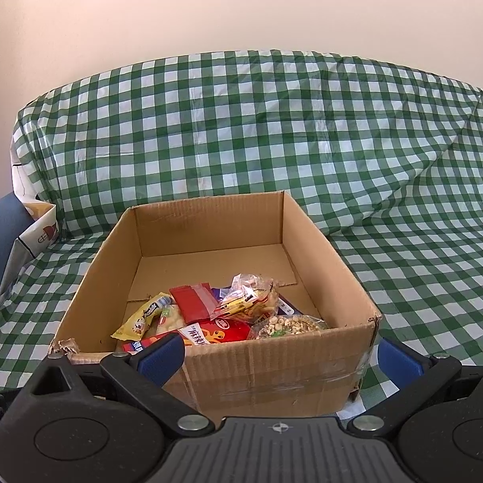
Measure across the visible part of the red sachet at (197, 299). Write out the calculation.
Physical span ~ 4.6 cm
Edges: (179, 309), (212, 292)
Span in the image = sqrt((212 - 179)**2 + (309 - 292)**2) = 37 px
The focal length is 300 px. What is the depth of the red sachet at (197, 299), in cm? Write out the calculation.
Depth = focal length * physical span / span in the image = 300 * 4.6 / 37 = 37.3 cm
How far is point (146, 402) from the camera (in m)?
0.06
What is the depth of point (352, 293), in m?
0.28
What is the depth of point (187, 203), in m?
0.48
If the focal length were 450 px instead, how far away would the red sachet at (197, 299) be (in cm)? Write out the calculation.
Depth = focal length * physical span / span in the image = 450 * 4.6 / 37 = 55.9 cm
